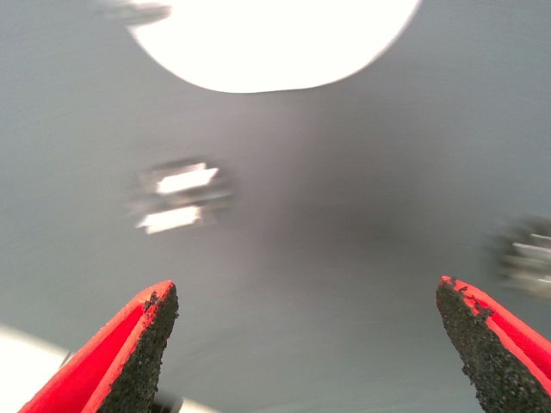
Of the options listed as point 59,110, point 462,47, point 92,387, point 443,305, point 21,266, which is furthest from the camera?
point 21,266

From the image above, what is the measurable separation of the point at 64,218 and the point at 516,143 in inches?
11.91

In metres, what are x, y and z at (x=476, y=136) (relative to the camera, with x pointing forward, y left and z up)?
(0.198, -0.118, 0.040)

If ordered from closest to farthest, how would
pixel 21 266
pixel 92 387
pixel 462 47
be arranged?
pixel 92 387 < pixel 462 47 < pixel 21 266

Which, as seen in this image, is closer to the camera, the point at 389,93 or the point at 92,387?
the point at 92,387

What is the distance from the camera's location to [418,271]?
0.771 feet

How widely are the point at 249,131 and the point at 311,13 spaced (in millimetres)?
73

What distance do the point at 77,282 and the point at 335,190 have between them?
0.682ft

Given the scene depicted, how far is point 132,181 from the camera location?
0.218 m

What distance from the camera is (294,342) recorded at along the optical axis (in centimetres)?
26.8

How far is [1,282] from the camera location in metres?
0.256

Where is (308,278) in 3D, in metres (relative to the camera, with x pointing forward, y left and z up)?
(0.241, -0.020, -0.056)

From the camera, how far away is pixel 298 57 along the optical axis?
0.181 m

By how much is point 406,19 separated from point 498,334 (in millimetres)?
165

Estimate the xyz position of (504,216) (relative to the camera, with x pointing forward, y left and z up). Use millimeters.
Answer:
(217, -148, -10)

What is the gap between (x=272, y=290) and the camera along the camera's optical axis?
0.247 metres

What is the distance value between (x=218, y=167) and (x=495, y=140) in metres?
0.172

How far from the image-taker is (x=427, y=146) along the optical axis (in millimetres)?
202

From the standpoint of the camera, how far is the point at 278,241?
0.757 ft

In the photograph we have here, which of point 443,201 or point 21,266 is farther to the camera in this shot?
point 21,266

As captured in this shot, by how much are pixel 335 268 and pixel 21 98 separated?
23.0 cm

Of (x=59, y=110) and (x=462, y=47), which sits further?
(x=59, y=110)

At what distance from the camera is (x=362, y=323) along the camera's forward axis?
0.257 metres
